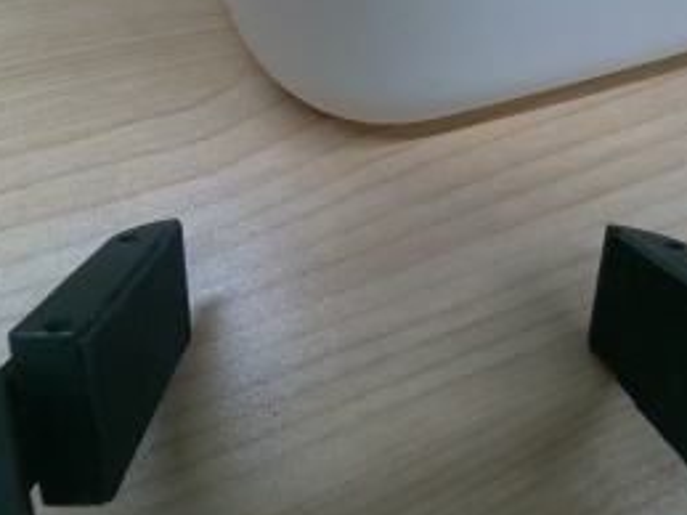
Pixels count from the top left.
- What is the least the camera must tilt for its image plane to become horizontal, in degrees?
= 25
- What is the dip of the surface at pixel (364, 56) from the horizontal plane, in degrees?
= 88
